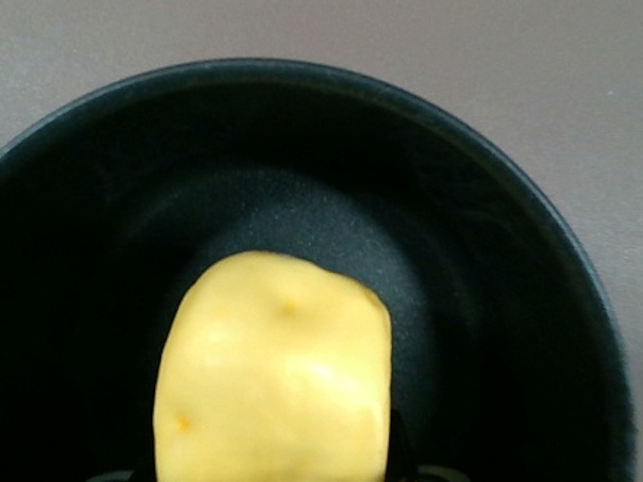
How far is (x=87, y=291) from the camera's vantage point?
202 mm

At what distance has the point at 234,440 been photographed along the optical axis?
11.6cm

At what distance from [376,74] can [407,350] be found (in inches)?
4.09

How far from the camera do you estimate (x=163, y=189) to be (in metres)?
0.205

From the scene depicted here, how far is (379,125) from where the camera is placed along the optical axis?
5.36 inches

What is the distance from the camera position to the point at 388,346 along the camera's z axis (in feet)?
0.421

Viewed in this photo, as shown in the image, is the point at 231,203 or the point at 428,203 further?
the point at 231,203

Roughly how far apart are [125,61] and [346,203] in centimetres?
10.1

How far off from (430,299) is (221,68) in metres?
0.119

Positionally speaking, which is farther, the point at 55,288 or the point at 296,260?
the point at 55,288

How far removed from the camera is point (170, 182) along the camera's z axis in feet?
0.666

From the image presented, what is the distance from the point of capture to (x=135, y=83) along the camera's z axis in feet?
0.404

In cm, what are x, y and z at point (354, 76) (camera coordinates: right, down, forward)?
(0.7, -3.6, 12.1)

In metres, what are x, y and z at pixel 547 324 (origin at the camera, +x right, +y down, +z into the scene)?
(0.060, 0.022, 0.150)

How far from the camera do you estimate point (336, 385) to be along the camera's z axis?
11.7 centimetres

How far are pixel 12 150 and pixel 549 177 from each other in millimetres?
177
